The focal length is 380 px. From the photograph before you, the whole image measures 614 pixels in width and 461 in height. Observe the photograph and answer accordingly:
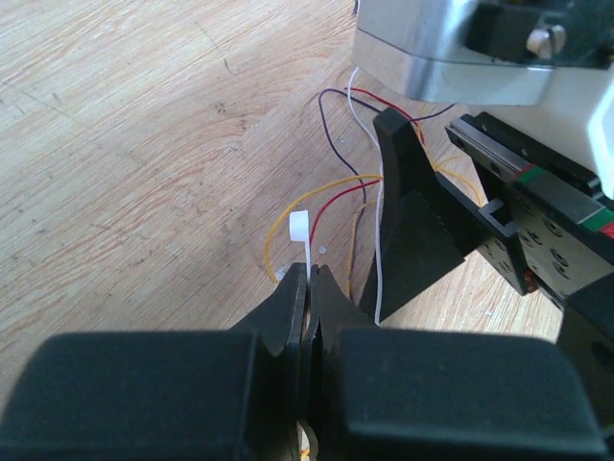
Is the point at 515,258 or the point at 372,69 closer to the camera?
the point at 372,69

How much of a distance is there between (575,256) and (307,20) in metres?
0.31

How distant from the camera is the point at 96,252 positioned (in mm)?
201

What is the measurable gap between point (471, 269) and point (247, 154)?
0.18 meters

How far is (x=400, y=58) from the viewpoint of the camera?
0.08 m

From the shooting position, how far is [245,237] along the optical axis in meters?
0.23

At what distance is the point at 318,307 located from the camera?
96 mm

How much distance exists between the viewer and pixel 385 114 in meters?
0.16

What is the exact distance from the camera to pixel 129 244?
0.683ft

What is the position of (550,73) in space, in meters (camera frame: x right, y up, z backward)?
(0.055, 0.036, -0.084)

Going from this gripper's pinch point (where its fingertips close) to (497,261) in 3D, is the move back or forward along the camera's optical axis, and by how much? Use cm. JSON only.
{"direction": "forward", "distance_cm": 2.8}

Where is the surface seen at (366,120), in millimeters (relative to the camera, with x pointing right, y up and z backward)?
(47, 89, -300)

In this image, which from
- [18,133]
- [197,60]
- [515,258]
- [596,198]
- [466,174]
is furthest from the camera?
[466,174]

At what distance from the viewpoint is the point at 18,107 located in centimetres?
22.5

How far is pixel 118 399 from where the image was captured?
3.1 cm

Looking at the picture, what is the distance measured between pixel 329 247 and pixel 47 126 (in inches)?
7.38

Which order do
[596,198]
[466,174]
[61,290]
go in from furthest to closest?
[466,174] → [61,290] → [596,198]

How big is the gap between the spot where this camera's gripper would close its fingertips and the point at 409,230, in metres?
0.07

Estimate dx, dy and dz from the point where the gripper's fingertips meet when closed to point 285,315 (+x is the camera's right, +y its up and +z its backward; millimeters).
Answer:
(1, -2, 59)

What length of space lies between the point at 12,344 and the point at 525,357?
0.21 m

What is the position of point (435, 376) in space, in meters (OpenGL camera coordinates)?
(0.011, -0.012, -0.032)

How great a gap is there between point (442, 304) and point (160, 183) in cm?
19.5

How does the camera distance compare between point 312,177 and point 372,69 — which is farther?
point 312,177

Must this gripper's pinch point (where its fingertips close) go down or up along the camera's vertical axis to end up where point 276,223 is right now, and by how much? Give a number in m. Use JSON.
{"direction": "up", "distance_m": 0.023}

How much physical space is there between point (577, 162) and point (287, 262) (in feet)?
0.52

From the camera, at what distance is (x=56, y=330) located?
0.18 meters
